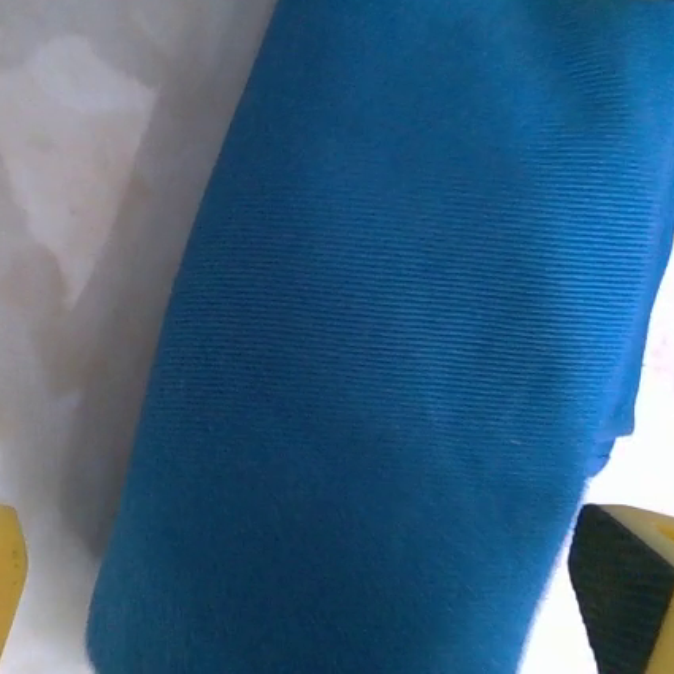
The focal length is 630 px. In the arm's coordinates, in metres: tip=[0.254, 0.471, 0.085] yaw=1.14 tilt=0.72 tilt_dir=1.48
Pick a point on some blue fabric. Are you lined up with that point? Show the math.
Blue fabric: at (473, 135)
Spot straight below the gripper: (127, 412)
Gap right in the image ≈ 0.061 m
Gap up in the image ≈ 0.059 m
Image right, in the arm's axes = (cos(yaw), sin(yaw)) = (cos(1.14), sin(1.14)) = (0.418, 0.909)
Image up, in the arm's axes = (-sin(yaw), cos(yaw)) = (-0.909, 0.418)
Move = gap right × image right + gap up × image up = 0.061 × (0.418, 0.909) + 0.059 × (-0.909, 0.418) = (-0.028, 0.080) m
Goal = tip + move = (0.254, 0.471) + (-0.028, 0.080) = (0.226, 0.551) m
Distance to move = √((-0.028)² + 0.080²) = 0.085 m
Lined up (within 0.02 m)? 0.085 ≥ 0.02, so no
